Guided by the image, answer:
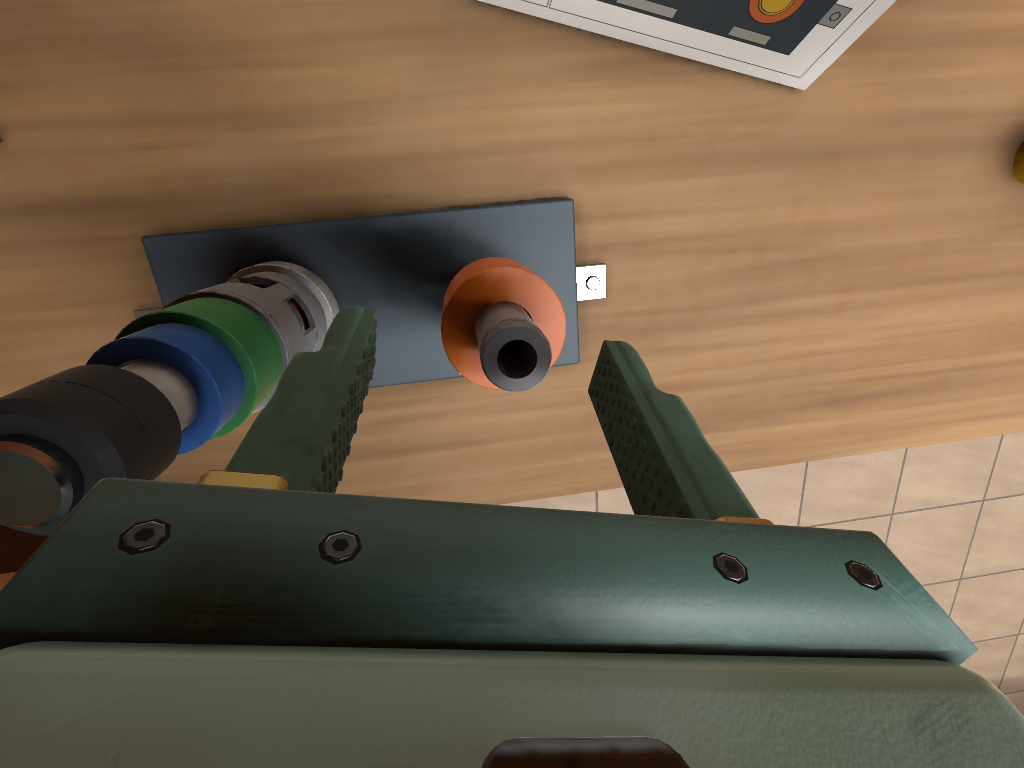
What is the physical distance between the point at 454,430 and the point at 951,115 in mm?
404

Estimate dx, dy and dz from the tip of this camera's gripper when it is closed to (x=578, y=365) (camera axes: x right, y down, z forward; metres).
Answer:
(0.056, -0.004, 0.203)

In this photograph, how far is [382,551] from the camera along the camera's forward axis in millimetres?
57

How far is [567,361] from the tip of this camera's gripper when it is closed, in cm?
19.4

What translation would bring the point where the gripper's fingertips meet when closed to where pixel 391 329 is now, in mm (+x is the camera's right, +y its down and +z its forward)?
(-72, -26, 166)

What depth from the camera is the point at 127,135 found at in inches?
10.88

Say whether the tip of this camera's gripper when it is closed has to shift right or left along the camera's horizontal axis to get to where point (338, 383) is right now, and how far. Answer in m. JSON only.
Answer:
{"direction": "left", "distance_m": 0.031}

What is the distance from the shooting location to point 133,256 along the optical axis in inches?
11.70

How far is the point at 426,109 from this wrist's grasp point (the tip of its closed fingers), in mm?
211

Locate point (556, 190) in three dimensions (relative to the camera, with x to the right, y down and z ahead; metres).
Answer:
(0.029, -0.125, 0.313)

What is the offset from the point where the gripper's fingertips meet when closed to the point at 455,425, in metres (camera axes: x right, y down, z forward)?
(-0.035, 0.041, 0.208)

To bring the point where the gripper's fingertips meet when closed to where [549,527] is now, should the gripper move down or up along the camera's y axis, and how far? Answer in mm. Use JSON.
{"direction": "down", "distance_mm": 29}

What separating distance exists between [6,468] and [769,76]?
15.49 inches

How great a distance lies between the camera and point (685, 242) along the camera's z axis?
1.098 ft

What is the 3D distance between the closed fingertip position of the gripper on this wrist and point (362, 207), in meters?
0.201

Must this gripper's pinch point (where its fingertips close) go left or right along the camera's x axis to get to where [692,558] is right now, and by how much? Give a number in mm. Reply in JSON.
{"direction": "right", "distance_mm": 31}

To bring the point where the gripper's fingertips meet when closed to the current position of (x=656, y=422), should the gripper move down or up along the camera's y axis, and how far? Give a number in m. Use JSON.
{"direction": "down", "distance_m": 0.019}

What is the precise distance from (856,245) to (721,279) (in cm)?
10.2

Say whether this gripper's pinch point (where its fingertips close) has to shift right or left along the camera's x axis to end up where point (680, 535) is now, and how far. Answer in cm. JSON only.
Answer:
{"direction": "right", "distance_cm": 3.1}

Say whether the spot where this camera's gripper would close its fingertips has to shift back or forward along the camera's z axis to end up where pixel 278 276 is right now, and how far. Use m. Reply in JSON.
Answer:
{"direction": "forward", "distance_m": 0.120}
